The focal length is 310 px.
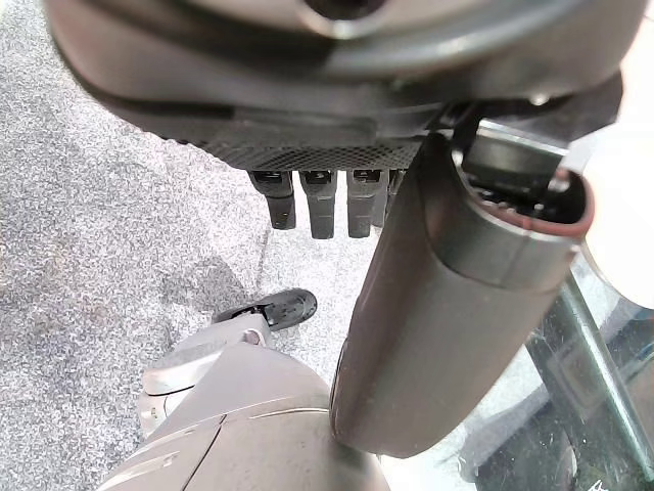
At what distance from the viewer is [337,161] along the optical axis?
3.50 inches

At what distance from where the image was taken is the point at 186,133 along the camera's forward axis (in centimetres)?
5.9

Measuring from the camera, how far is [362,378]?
78mm

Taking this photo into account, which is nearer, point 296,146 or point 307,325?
point 296,146

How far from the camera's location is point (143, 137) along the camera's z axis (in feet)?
1.810

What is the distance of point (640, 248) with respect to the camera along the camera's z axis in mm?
342

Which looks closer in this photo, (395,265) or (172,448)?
(395,265)

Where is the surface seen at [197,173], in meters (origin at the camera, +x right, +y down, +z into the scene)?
(-0.261, -0.154, 0.564)

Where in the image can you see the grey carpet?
[92,235]

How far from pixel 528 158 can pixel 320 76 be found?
0.116 feet

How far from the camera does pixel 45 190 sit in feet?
1.659

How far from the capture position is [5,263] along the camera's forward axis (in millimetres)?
479

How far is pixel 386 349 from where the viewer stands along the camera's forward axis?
0.068 m

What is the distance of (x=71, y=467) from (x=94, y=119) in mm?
565

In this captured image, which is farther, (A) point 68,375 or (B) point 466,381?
(A) point 68,375

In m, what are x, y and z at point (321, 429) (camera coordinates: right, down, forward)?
(-0.008, 0.074, 0.133)

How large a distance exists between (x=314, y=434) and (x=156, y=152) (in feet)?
1.937

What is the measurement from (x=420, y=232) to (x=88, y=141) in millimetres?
683
